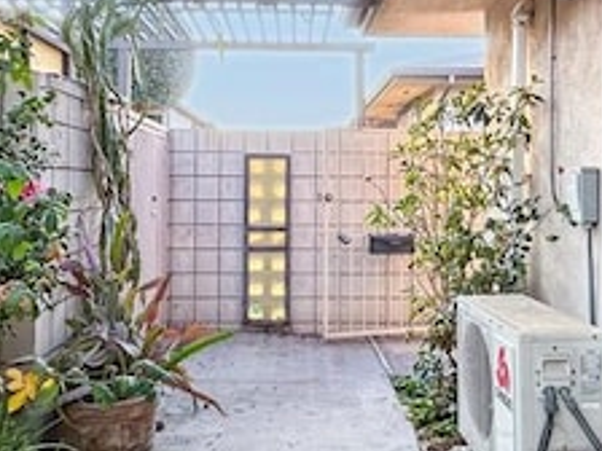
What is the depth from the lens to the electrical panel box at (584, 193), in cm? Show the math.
Opposite edges: (585, 166), (583, 227)
True span across the view ~ 29.0 cm
Apparent span = sqrt((585 - 583)**2 + (227 - 166)**2) = 61 px
Focal length ~ 760 px
Distance = focal length * true span / apparent span = 760 * 29.0 / 61 = 361.3 cm
